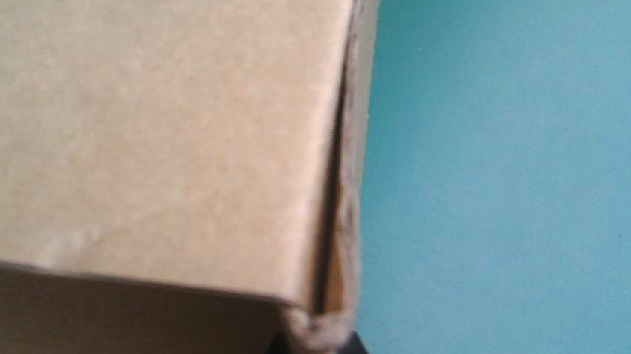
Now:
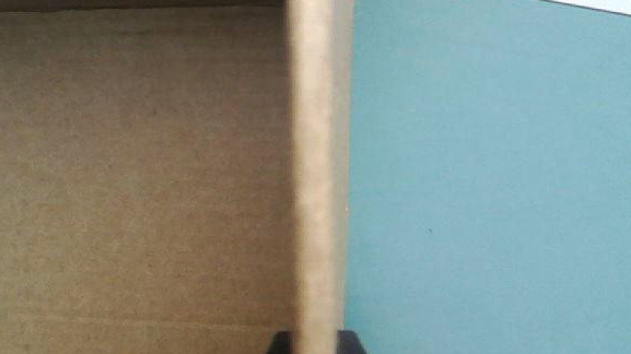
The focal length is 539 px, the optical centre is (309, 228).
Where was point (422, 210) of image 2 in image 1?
[606, 201]
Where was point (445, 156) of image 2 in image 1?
out of view
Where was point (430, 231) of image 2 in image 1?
[613, 231]
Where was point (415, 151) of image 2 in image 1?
[609, 123]
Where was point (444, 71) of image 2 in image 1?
out of view
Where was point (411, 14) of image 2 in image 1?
out of view
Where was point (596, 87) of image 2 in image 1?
out of view
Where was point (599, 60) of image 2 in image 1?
out of view
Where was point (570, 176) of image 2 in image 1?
out of view
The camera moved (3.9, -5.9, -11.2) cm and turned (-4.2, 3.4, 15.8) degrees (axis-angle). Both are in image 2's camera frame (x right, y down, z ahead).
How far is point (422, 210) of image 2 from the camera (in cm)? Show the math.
In image 1: (606, 201)
Lens distortion: small
Without the rotation = (606, 201) rotated by (4.2, -3.4, -15.8) degrees = (546, 89)
Parallax in x = 546 - 422 = 124 px
Pixels from centre = 546 - 309 = 237 px
Depth = (focal length * move right - pixels from centre * move ahead) / parallax = (539 * 3.9 - 237 * (-11.2)) / 124 = (2102.1 - (-2654.4)) / 124 = 4756.5 / 124 = 38.4 cm
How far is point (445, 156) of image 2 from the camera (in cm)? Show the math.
In image 1: out of view, so can't triangulate
Depth: about 40.0 cm
